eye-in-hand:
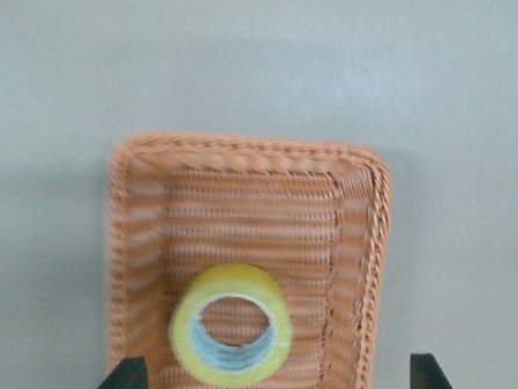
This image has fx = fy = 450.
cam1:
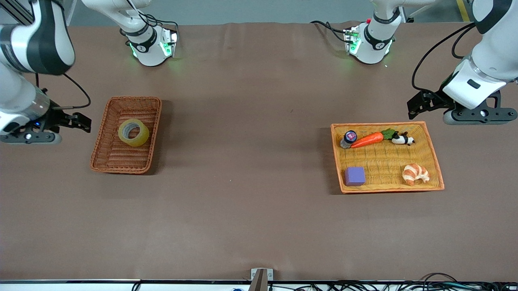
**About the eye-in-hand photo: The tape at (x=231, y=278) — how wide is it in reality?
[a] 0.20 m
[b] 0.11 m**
[b] 0.11 m

